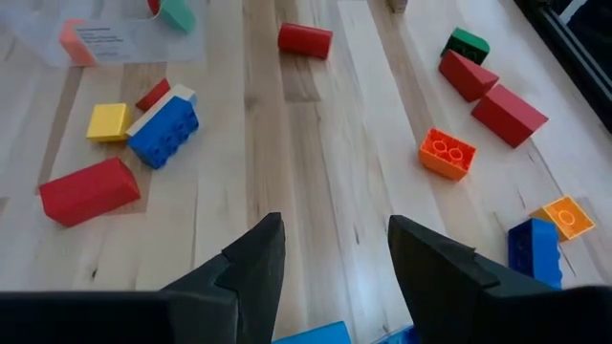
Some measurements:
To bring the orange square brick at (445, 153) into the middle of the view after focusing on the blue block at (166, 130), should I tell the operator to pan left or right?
right
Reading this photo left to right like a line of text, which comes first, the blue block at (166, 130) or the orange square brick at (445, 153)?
the blue block
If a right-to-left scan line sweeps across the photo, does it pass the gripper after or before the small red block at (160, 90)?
before
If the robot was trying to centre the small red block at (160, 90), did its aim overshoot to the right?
yes
